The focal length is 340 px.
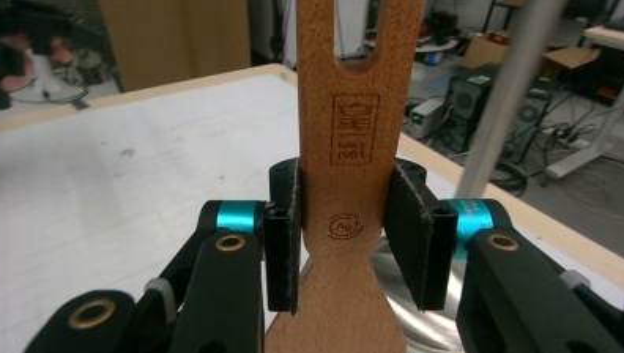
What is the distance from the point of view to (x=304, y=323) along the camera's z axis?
11.0 cm

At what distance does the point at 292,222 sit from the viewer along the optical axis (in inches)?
2.86

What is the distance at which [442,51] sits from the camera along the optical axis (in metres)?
2.83

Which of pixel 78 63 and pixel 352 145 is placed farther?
pixel 78 63

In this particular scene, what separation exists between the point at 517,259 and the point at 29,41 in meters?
0.46

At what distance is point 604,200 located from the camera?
146.3 centimetres

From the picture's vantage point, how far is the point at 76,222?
0.38 m

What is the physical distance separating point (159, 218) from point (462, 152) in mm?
1634

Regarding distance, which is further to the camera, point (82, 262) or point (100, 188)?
point (100, 188)

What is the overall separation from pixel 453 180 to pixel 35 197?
525 mm

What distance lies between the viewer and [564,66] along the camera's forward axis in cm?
207.9

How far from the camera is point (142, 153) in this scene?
0.49 metres

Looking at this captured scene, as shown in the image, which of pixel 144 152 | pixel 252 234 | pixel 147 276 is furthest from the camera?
pixel 144 152

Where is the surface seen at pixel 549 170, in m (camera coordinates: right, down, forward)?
(1.048, -0.024, 1.514)

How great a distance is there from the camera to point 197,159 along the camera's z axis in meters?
0.48

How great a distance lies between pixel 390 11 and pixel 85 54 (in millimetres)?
2462

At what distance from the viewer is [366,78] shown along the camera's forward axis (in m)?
0.08

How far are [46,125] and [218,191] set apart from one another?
350mm

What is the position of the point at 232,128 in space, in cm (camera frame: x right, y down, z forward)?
(-13.0, -7.8, 55.7)

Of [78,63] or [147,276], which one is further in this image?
[78,63]

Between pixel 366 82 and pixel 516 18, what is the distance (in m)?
3.35

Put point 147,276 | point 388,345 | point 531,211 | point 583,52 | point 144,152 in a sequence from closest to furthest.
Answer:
point 388,345 → point 147,276 → point 531,211 → point 144,152 → point 583,52

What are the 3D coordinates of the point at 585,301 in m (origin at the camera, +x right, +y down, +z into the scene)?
(0.049, 0.022, 0.061)
